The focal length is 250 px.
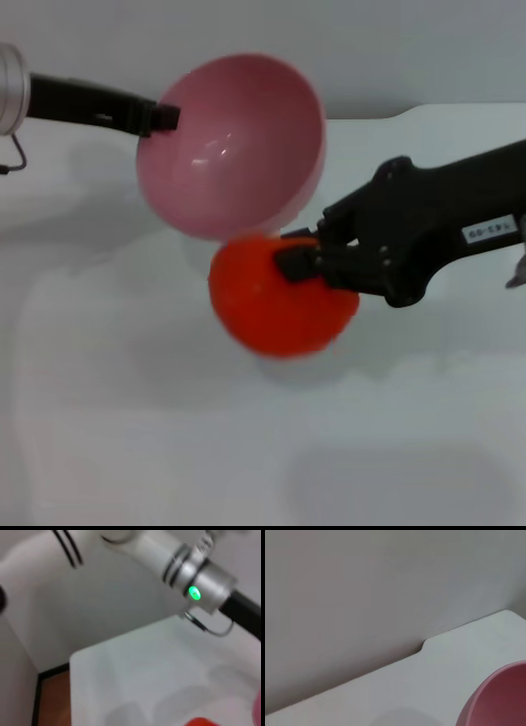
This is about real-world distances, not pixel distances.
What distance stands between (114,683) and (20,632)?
129.9 centimetres

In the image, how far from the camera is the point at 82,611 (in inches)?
64.10

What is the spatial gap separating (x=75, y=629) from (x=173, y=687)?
4.072ft

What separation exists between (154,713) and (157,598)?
1126 millimetres

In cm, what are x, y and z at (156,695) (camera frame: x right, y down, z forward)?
(5.3, 15.5, 57.7)

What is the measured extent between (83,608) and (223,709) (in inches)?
49.61

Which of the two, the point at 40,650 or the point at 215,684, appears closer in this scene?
the point at 215,684

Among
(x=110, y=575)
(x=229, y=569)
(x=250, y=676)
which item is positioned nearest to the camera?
(x=250, y=676)

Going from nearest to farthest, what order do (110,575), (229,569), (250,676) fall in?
(250,676)
(229,569)
(110,575)

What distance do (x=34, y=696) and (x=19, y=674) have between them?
9.64 inches

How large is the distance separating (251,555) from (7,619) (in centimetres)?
150.3

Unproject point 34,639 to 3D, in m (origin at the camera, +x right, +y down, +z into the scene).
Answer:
(-0.698, 0.075, 1.758)

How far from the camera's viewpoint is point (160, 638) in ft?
2.50

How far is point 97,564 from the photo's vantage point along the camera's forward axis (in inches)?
57.28

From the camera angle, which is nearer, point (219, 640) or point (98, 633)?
point (219, 640)

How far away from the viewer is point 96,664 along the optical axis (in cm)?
73.7

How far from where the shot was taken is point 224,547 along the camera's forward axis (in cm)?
77.1

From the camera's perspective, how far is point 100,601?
1595 millimetres

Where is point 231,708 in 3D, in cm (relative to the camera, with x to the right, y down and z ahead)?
(19.7, 16.0, 50.0)

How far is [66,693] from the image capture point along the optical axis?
1.84 m

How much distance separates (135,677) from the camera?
0.64m

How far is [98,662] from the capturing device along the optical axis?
740 mm
